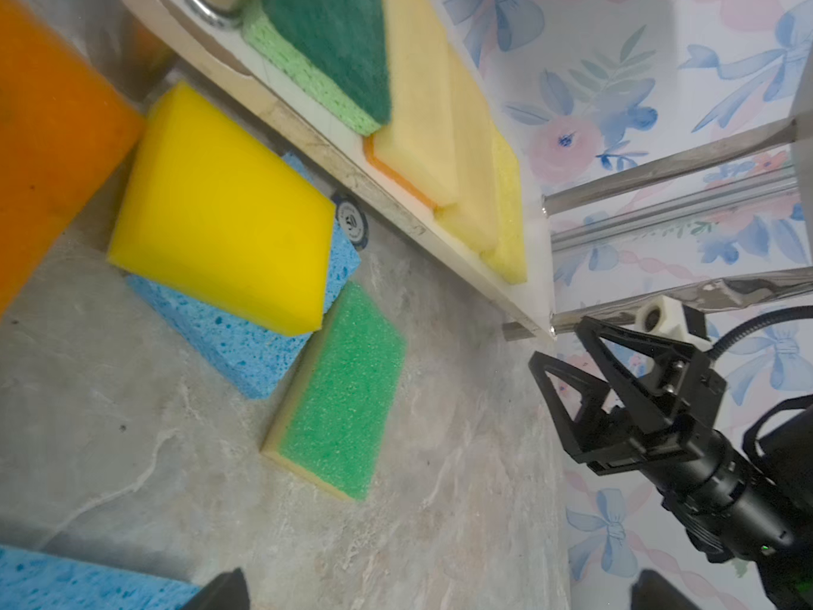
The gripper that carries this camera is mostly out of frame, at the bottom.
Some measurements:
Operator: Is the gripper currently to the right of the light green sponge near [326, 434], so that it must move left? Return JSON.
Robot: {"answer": true}
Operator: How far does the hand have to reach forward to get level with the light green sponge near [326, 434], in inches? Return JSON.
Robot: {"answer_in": 4.9}
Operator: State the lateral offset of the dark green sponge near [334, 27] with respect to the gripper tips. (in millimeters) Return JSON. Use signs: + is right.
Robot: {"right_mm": -41}
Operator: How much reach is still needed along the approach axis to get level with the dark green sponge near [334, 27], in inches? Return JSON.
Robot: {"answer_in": 6.0}
